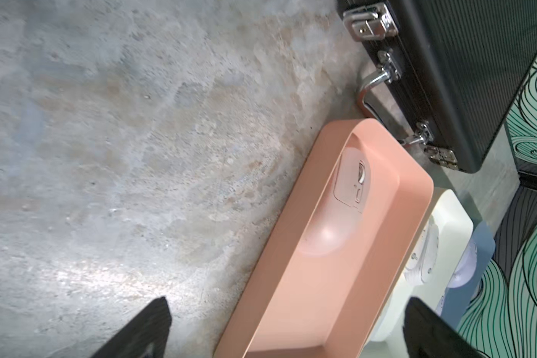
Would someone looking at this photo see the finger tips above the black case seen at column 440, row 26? No.
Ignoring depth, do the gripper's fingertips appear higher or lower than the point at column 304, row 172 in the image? In the image, the gripper's fingertips appear lower than the point at column 304, row 172.
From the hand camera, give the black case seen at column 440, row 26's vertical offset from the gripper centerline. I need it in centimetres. Roughly 8.5 cm up.
